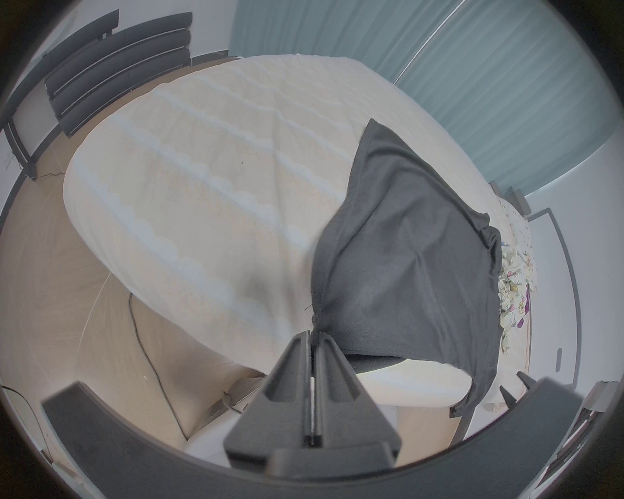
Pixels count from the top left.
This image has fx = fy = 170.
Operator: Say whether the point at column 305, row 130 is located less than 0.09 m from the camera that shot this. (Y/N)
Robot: N.
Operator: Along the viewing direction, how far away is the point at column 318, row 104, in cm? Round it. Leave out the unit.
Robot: 26
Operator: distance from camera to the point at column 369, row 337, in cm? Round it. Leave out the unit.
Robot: 14
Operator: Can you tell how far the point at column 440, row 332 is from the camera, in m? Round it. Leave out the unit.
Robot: 0.17
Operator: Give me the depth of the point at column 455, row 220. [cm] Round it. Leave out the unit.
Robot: 30
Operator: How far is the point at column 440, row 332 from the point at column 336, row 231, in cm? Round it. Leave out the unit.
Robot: 19
